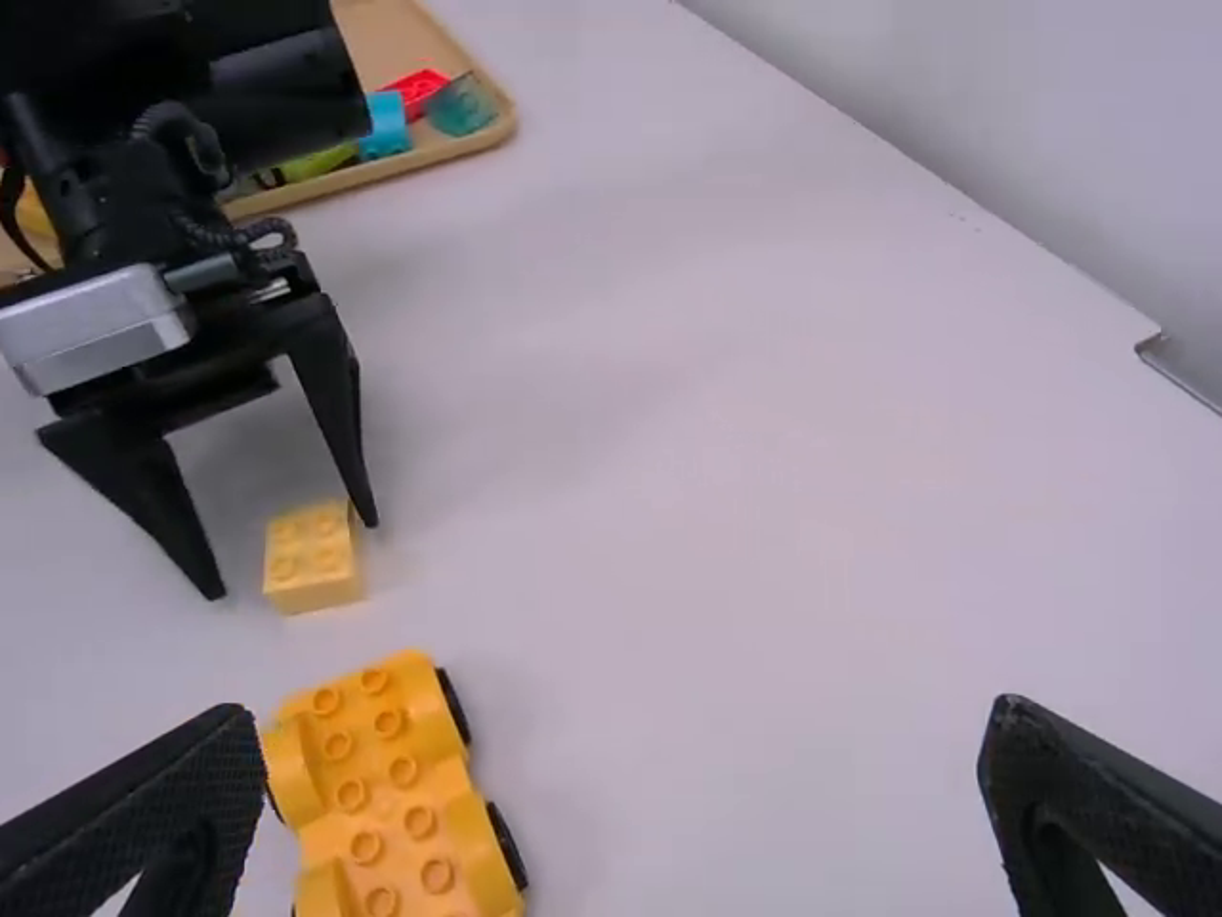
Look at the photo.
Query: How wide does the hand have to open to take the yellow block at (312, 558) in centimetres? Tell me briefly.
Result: Edge to edge, the yellow block at (312, 558) spans 3.3 cm.
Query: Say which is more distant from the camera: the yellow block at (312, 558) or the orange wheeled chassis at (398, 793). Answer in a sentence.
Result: Depth comparison of the yellow block at (312, 558) and the orange wheeled chassis at (398, 793): the farther is the yellow block.
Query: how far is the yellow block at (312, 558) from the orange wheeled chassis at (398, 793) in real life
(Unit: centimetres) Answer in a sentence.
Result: The actual distance between the orange wheeled chassis at (398, 793) and the yellow block at (312, 558) is close to 9.4 cm.
